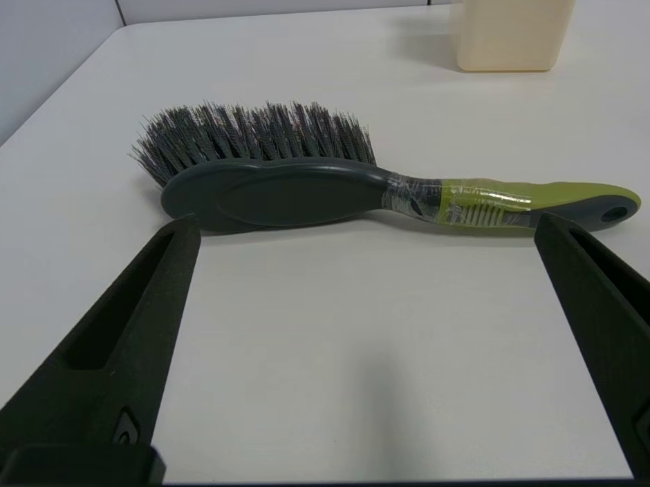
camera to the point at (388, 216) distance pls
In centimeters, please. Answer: About 27.6cm from the camera.
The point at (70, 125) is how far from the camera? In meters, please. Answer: Its depth is about 0.396m.
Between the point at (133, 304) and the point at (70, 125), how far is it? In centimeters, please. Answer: About 37.3cm apart.
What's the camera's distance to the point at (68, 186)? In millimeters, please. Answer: Estimated at 327mm.
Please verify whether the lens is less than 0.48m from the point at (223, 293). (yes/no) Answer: Yes.
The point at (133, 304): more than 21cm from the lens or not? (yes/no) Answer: No.
